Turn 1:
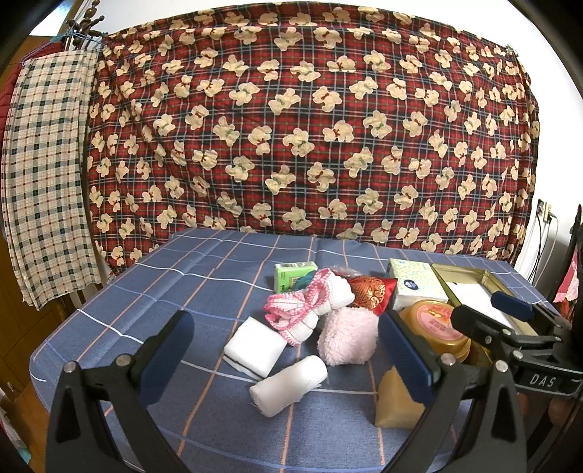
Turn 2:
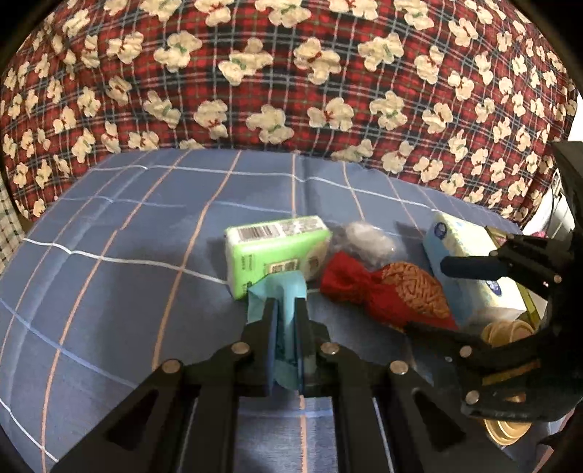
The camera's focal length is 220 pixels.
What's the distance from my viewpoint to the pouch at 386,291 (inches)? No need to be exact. 6 inches
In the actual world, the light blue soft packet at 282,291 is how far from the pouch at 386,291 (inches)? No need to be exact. 3 inches
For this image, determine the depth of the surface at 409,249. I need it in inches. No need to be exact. 9 inches
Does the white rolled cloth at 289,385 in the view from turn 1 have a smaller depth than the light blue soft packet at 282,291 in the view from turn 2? no
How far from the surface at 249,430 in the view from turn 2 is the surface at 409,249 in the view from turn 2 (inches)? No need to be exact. 9 inches
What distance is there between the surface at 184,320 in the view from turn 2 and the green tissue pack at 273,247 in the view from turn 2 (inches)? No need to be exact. 3 inches
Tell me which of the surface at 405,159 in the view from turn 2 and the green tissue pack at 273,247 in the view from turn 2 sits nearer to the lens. the green tissue pack at 273,247 in the view from turn 2
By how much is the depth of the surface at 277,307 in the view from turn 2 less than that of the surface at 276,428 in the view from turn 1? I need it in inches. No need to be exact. 2 inches
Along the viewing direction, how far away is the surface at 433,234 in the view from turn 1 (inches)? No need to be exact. 23 inches
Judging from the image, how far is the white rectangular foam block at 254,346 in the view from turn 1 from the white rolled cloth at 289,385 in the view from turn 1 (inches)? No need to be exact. 2 inches
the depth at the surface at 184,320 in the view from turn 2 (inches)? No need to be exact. 5 inches
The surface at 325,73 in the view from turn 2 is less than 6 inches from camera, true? no
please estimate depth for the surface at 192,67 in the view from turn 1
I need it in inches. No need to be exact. 17 inches
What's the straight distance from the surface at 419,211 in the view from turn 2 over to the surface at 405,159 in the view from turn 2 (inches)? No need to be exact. 5 inches
